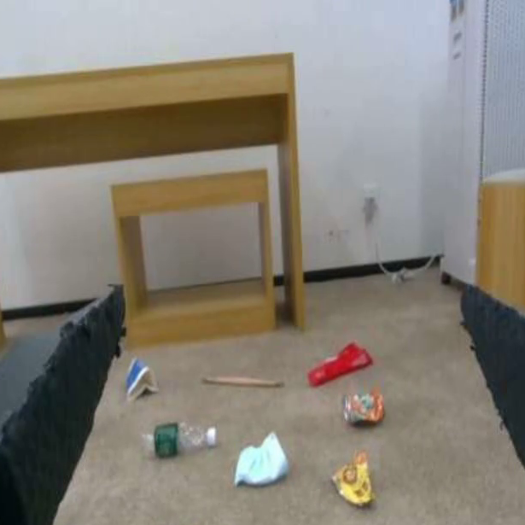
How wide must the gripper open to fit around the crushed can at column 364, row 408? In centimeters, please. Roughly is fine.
10 cm
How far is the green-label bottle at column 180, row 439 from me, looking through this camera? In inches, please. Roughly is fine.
39 in
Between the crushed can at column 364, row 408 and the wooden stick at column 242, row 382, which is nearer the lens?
the crushed can
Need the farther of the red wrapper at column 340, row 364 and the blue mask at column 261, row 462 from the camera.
the red wrapper
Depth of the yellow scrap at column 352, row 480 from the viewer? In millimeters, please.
823 mm
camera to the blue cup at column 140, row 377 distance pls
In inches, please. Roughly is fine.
49 in
